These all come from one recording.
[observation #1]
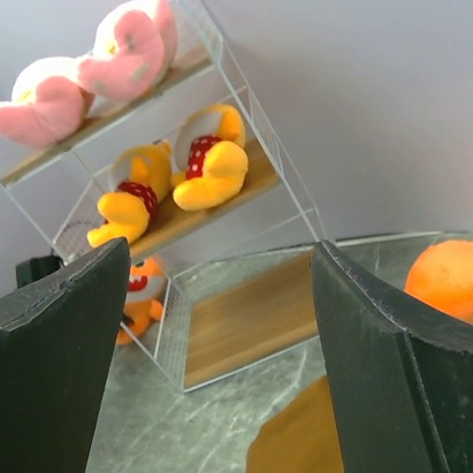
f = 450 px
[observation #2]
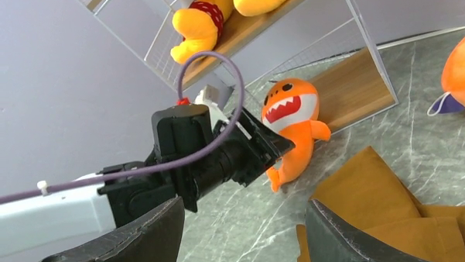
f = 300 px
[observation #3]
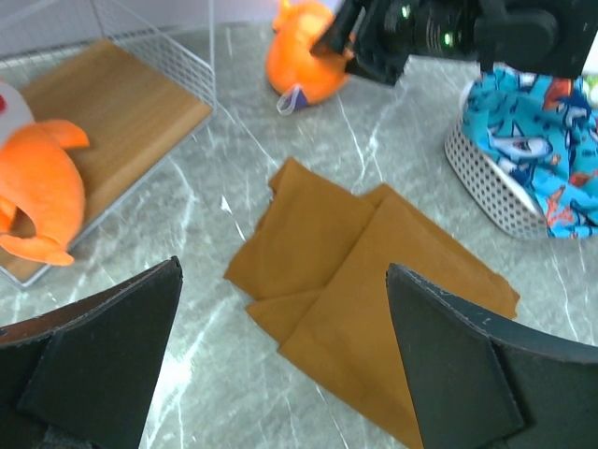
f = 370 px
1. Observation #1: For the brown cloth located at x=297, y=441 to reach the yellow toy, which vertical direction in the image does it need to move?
up
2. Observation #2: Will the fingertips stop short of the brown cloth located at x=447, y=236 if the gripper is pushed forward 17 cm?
No.
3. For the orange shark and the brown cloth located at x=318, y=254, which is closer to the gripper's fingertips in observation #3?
brown cloth
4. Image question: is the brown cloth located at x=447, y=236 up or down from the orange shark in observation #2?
down
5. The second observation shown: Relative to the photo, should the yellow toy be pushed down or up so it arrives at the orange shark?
down
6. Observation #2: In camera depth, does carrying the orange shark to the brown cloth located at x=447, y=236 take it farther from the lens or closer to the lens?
closer
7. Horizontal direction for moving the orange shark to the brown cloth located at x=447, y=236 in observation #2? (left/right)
right
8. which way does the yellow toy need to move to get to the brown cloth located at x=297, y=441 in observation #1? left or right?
right
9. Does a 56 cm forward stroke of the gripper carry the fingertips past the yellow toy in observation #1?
Yes.
